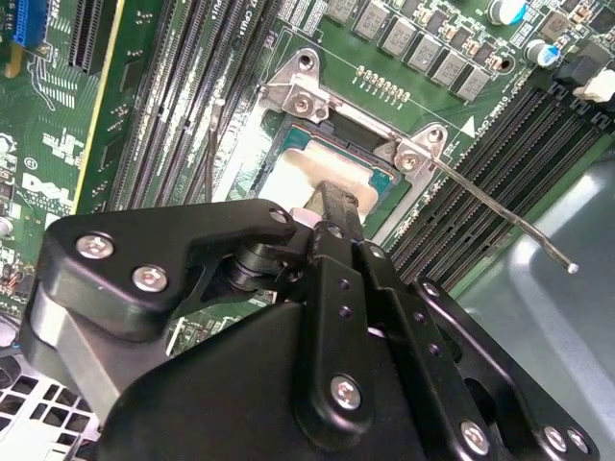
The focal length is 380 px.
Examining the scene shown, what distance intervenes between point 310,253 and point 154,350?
0.051 meters

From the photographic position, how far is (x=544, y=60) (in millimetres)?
123

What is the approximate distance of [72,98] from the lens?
141 mm

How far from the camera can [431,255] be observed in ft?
0.577

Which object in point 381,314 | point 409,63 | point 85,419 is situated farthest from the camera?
point 85,419

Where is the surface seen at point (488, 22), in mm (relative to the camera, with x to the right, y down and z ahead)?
(61, -69, 125)

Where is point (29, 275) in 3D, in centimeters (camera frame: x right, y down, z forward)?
(-13.9, 2.3, 19.0)

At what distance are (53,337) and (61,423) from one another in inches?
8.69

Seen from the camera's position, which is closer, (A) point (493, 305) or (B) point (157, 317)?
(B) point (157, 317)

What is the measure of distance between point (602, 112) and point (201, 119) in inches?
5.57

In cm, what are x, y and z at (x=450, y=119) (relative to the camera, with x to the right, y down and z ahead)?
(5.4, -4.1, 14.3)

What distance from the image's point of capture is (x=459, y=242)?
17.1 cm

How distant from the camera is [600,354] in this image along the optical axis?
0.124 meters

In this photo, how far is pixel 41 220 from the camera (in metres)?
0.172

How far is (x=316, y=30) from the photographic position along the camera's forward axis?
0.418 ft

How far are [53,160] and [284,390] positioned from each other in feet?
0.479

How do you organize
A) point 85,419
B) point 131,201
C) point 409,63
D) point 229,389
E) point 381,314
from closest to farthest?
point 229,389 → point 381,314 → point 409,63 → point 131,201 → point 85,419

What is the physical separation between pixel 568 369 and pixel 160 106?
173 mm

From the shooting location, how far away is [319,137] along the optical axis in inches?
5.65

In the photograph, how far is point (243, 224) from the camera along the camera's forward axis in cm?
9.9

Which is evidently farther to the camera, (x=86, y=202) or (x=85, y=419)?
(x=85, y=419)

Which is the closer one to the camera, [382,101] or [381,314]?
[381,314]

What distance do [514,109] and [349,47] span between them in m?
0.064
